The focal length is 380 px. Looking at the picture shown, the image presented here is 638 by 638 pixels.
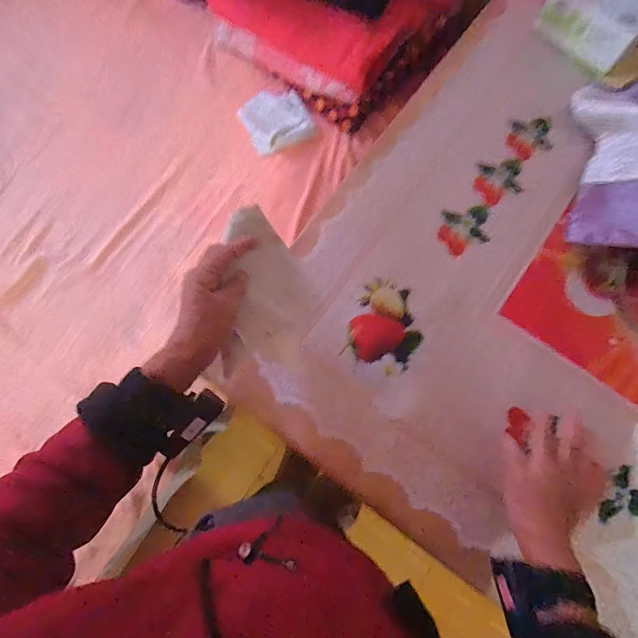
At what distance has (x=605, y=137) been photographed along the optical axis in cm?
53.4

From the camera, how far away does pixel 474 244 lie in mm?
531

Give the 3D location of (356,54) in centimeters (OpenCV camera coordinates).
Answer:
(7.4, -52.0, 73.8)

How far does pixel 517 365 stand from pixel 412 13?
0.691 m

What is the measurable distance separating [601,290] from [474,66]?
398 millimetres

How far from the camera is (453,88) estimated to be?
0.591 m

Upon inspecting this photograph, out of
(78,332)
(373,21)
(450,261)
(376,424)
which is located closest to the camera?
(376,424)

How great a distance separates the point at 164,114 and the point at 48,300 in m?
0.509

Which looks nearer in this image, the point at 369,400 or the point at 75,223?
the point at 369,400

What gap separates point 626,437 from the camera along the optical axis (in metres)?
0.469

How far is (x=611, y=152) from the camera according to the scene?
0.514 metres

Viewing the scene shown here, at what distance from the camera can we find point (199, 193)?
852mm

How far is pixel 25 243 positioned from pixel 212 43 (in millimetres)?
640

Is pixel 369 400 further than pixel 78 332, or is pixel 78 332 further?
pixel 78 332

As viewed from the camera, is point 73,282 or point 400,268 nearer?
point 400,268

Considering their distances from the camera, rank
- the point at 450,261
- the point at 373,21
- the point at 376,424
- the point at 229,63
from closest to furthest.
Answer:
the point at 376,424
the point at 450,261
the point at 373,21
the point at 229,63

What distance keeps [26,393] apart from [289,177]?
0.728 meters

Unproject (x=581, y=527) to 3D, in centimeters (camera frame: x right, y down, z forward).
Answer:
(31.1, 24.7, 44.4)

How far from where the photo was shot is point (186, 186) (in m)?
0.858

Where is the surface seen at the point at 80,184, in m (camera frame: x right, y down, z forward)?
(-0.557, -0.313, 0.877)

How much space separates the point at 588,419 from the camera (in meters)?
0.467

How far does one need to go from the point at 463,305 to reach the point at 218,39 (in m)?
0.870

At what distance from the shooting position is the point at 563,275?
526 millimetres
